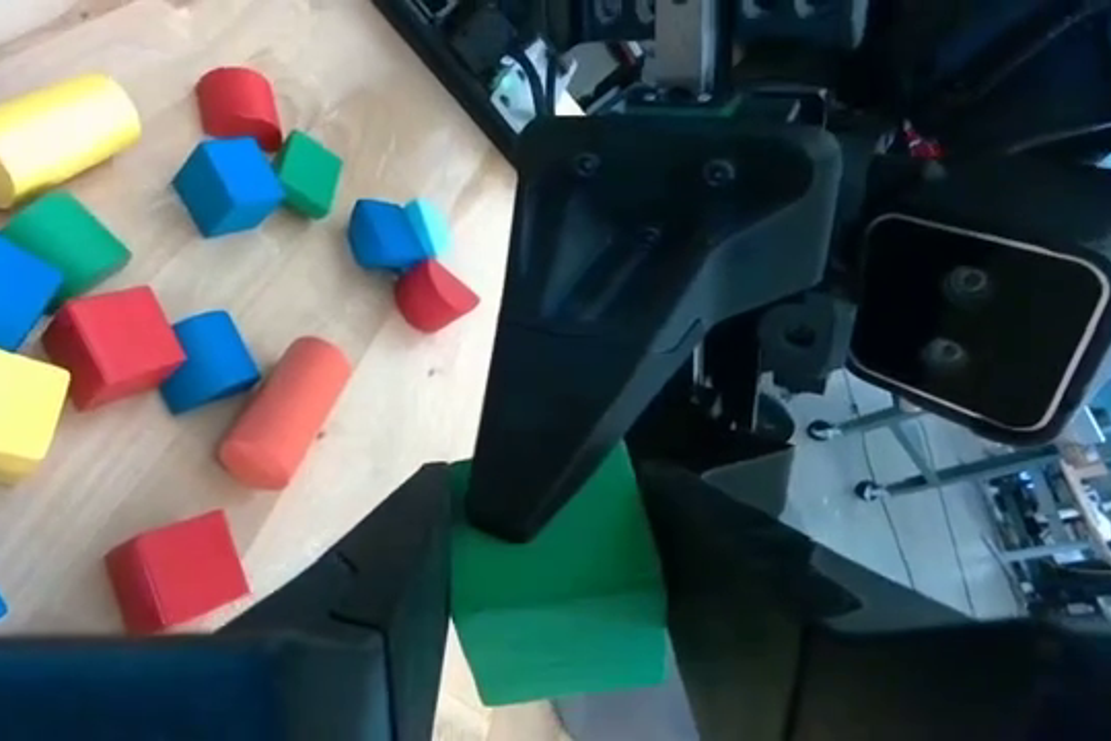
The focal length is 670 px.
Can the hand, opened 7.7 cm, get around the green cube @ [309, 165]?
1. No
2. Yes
2

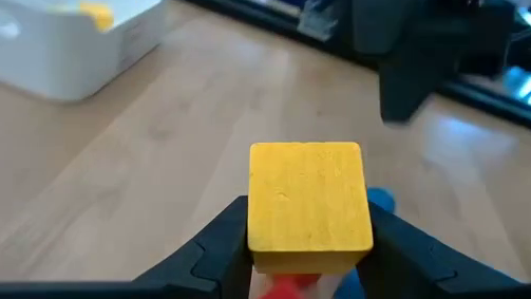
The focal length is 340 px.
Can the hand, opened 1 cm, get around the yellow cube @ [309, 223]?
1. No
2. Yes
1

